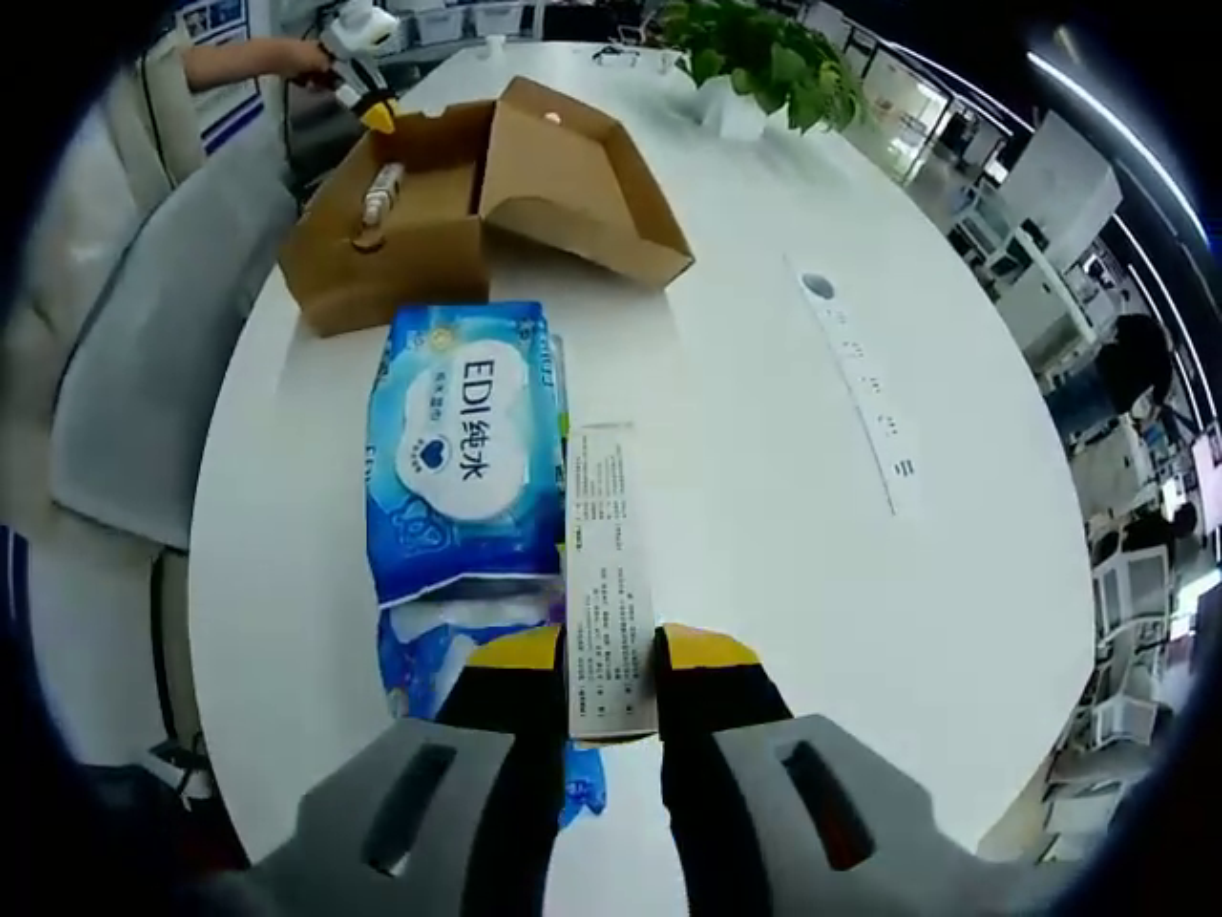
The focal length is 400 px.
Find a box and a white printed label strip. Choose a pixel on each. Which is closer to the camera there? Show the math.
Box: pixel (566, 182), depth ≈ 30.8 cm
White printed label strip: pixel (613, 705), depth ≈ 9.8 cm
Compare the depths: 9.8 < 30.8
Closer to the camera: white printed label strip
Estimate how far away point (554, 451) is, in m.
0.20
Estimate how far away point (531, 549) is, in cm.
18.3
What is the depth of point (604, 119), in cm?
37.5
